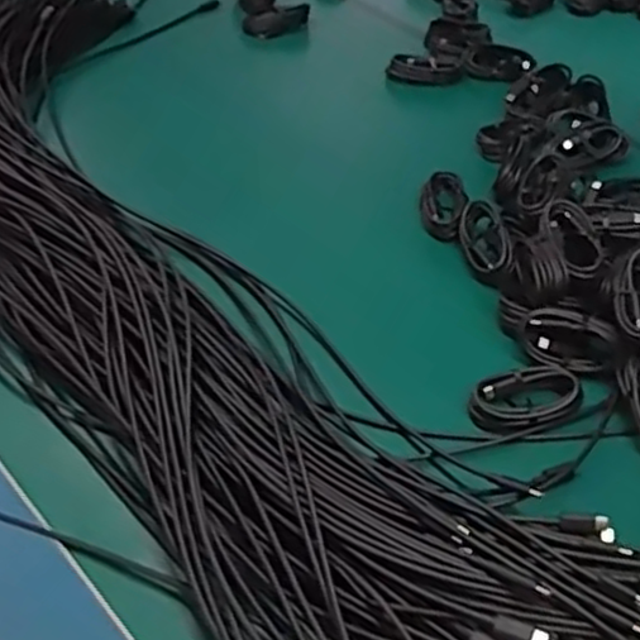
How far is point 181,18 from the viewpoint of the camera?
930 millimetres

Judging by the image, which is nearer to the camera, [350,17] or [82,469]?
[82,469]

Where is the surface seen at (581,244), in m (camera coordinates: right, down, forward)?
(0.196, -0.056, 0.588)

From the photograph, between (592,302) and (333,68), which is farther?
(333,68)

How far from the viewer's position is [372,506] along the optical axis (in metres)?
0.446

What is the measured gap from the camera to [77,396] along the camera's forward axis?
0.545 m

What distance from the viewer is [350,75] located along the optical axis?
841 mm

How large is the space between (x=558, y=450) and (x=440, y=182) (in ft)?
0.894

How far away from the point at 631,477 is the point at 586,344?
11.8 centimetres

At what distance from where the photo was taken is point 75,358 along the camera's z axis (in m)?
0.535

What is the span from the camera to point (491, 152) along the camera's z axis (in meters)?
0.729

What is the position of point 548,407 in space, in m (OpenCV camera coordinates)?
(0.150, 0.058, 0.518)

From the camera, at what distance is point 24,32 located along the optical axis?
32.62 inches

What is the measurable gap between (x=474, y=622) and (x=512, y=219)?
35.3 cm

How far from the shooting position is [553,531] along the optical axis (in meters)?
0.436

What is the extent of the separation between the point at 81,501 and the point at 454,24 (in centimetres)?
62.9

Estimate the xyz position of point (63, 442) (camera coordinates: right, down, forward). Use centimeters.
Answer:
(-16.2, 7.8, 55.1)

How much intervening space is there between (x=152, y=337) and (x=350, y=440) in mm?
138

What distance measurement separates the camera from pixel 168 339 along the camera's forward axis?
0.513m

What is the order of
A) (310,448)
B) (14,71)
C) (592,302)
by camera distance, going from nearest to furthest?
(310,448) < (592,302) < (14,71)

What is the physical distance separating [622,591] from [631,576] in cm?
1.0

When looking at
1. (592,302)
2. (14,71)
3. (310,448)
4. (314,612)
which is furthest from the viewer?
(14,71)

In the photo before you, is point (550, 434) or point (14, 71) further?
point (14, 71)
